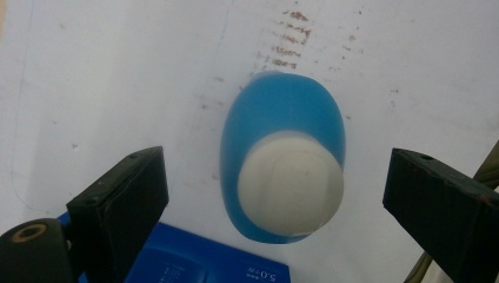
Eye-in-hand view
how far the white cap near [291, 192] from the blue spray bottle near [283, 155]
Report lengths in inches. Roughly 0.4 in
Could you tell me the width of the white cap near [291, 192]? Report lengths in inches. Roughly 1.3 in
Along the viewing direction, how far away is the blue spray bottle near [283, 155]? Report lengths in inches. Roughly 2.8 in
Find the depth of the white cap near [291, 192]. Report lengths in inches. Roughly 2.8 in
